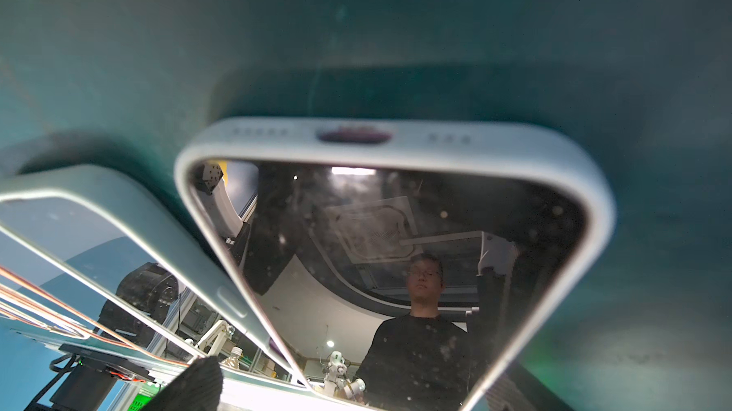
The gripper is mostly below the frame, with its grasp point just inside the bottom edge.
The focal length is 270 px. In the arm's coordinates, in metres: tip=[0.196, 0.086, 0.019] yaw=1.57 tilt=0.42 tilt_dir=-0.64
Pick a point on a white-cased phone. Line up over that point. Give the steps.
White-cased phone: pixel (396, 286)
Spot straight below the gripper: (363, 348)
Error right in the picture ~ 0.007 m
Error up in the picture ~ 0.040 m
Picture right, in the arm's axes = (cos(yaw), sin(yaw)) = (cos(1.57), sin(1.57)) = (0.001, 1.000)
Picture up, in the arm's axes = (-sin(yaw), cos(yaw)) = (-1.000, 0.001)
Move = error right * picture right + error up * picture up = 0.007 * (0.001, 1.000) + 0.040 * (-1.000, 0.001) = (-0.040, 0.007) m
Target = tip + move = (0.196, 0.086) + (-0.040, 0.007) = (0.156, 0.093) m
Length of the move = sqrt((-0.040)**2 + 0.007**2) = 0.041 m
Lined up before moving (within 0.02 m)? 0.041 >= 0.02, so no
